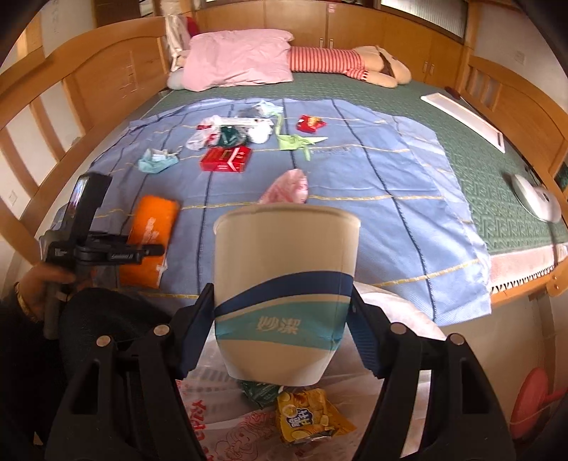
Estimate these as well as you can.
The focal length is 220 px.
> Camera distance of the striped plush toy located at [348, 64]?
That's 83.3 cm.
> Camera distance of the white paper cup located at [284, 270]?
That's 8.6 cm.
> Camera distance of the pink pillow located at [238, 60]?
That's 72.3 cm.
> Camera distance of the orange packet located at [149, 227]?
That's 28.2 cm.
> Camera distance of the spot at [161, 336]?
That's 6.7 cm.
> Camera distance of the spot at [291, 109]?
That's 57.5 cm.
